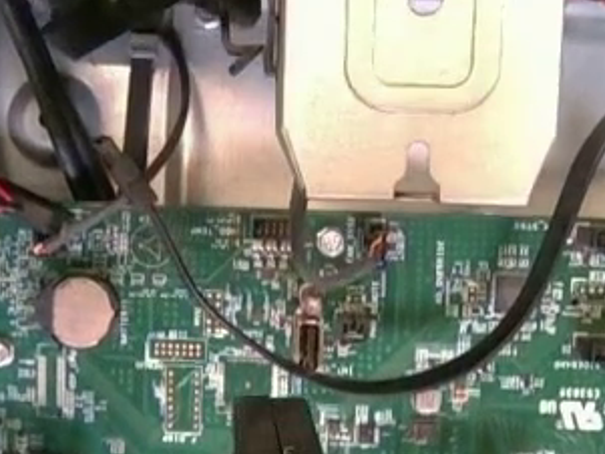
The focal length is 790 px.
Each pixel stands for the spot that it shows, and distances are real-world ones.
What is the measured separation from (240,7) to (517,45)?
0.051m

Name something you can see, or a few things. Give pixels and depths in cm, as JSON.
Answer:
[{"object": "motherboard", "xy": [433, 344], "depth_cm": 23.0}]

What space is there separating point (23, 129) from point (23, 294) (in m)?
0.050

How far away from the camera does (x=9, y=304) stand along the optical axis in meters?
0.222

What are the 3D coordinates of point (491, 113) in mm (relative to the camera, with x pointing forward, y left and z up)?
(142, -32, 20)

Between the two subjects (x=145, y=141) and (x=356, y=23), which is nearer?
(x=356, y=23)

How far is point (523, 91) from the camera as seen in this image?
0.466ft

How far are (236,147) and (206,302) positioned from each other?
0.155ft

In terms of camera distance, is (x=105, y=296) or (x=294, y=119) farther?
(x=105, y=296)

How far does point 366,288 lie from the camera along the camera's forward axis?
22.8 cm

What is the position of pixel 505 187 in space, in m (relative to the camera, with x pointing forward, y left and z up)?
(0.143, -0.035, 0.007)

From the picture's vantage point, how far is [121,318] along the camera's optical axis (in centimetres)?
22.5

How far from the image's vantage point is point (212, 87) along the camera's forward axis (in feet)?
0.767

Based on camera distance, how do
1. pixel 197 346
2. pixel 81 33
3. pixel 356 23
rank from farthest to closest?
1. pixel 197 346
2. pixel 81 33
3. pixel 356 23

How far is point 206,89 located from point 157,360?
0.081 metres

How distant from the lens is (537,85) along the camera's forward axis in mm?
142

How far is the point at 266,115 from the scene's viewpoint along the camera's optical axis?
0.773 ft

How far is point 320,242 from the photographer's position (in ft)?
0.738
